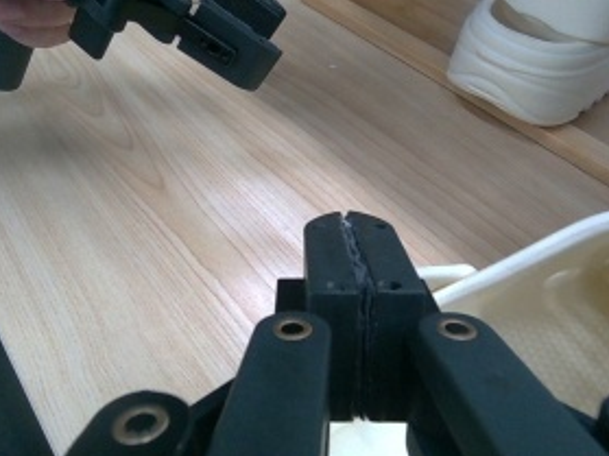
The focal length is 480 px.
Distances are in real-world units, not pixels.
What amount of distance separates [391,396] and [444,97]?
28.0 cm

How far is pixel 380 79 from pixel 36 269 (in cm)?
24.4

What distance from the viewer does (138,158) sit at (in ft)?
0.910

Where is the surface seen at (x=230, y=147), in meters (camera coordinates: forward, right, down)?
(0.285, -0.044, -0.049)

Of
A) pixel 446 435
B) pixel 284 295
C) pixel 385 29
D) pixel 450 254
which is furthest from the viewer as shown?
pixel 385 29

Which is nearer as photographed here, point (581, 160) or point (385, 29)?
point (581, 160)

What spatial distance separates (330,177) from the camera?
0.888ft

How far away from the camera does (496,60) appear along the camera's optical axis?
0.261 metres

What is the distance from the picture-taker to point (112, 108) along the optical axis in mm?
306

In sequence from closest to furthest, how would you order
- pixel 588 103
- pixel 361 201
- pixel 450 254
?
1. pixel 450 254
2. pixel 361 201
3. pixel 588 103

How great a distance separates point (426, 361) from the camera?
6.9 centimetres

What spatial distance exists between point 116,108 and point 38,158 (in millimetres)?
58

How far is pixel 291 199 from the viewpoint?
0.260 m

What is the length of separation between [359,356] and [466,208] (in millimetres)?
199

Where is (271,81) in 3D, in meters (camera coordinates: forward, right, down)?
(0.325, -0.022, -0.101)

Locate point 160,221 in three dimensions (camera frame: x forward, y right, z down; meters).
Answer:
(0.249, -0.075, -0.004)

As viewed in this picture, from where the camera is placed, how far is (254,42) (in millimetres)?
195

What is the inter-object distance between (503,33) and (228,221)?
179mm

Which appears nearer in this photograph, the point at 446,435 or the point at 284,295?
the point at 446,435

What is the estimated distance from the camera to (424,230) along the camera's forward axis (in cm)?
25.0

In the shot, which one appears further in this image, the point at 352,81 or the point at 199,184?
the point at 352,81

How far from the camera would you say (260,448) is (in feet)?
0.165

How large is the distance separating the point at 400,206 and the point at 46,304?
0.598ft
